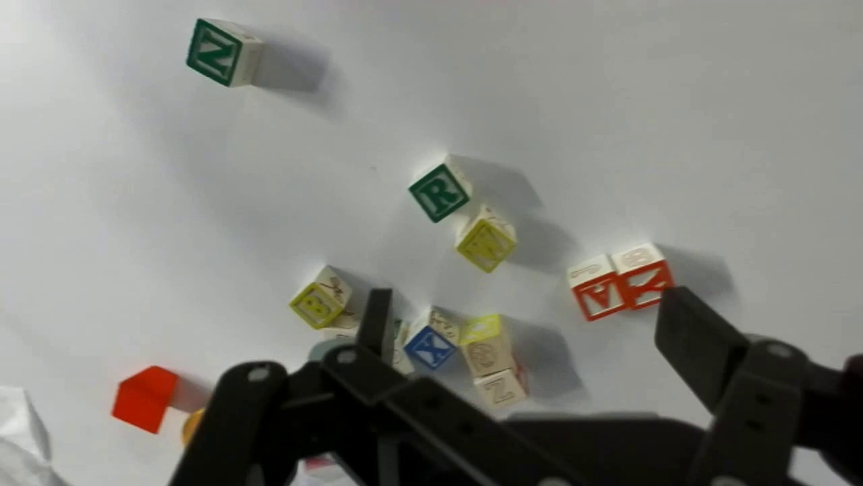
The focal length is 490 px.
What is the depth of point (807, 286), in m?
0.351
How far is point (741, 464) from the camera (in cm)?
7.4
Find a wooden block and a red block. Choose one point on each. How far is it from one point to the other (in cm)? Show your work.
Wooden block: at (226, 49), depth ≈ 29.6 cm
Red block: at (145, 392), depth ≈ 41.1 cm
Offset in the image plane ≈ 26.6 cm
Depth offset = 41.1 - 29.6 = 11.5 cm
Straight-line distance = sqrt(offset in the image plane^2 + depth offset^2) = sqrt(26.6^2 + 11.5^2) = 29.0 cm
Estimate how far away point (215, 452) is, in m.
0.085
